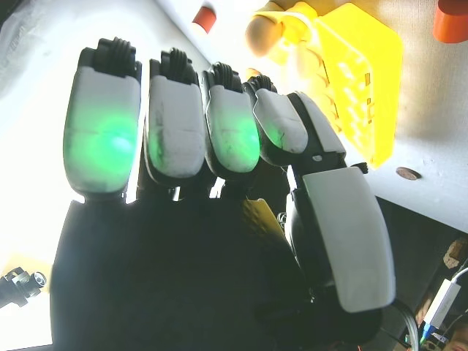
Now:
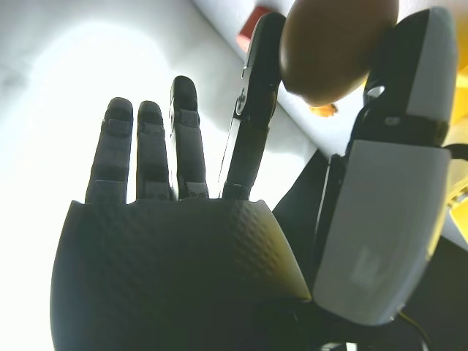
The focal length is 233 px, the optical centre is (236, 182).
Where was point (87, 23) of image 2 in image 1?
[107, 20]
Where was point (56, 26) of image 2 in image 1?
[88, 19]
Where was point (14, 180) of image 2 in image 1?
[49, 116]
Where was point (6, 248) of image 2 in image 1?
[35, 168]
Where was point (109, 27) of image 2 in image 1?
[121, 23]
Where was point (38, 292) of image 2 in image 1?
[53, 209]
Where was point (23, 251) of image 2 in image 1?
[47, 172]
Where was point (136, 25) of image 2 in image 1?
[137, 24]
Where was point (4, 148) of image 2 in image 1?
[46, 92]
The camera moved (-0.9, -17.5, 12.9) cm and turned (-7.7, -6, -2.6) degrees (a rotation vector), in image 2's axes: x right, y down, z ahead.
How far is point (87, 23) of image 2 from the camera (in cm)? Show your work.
Match in image 1: (107, 20)
Lens distortion: too large to triangulate
Estimated depth ~ 24.8 cm
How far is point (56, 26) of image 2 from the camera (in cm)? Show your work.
Match in image 1: (88, 19)
Lens distortion: too large to triangulate
Estimated depth ~ 23.6 cm
